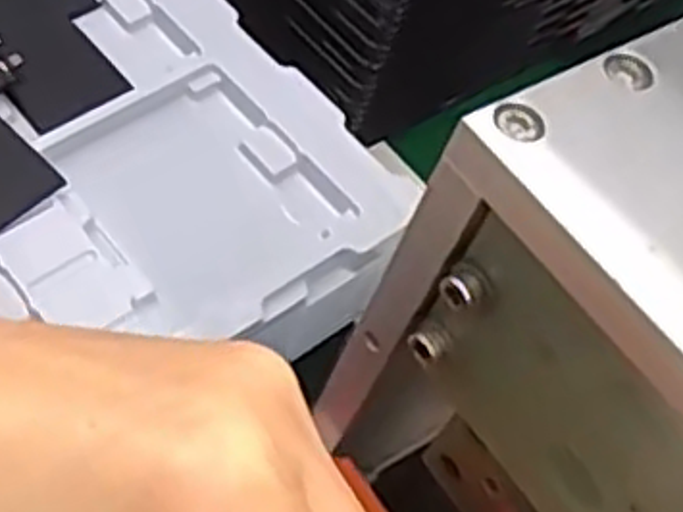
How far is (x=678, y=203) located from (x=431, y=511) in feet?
0.519

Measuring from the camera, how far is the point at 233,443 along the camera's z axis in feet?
0.609

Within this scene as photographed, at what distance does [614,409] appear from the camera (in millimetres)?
231

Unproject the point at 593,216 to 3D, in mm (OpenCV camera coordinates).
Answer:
(44, -8, 216)

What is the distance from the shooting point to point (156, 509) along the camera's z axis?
0.589ft

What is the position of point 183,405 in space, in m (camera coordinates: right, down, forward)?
(-0.027, 0.026, 0.191)

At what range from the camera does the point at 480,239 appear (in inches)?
9.40

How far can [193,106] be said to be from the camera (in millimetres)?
461

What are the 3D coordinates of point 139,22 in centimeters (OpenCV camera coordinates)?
(-8.9, -10.4, 47.7)

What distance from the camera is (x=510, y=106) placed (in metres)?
0.226

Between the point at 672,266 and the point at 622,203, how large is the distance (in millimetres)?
14

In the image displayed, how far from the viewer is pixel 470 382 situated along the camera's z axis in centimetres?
26.2

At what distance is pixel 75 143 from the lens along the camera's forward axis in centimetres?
43.4

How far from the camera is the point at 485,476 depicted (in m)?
0.297
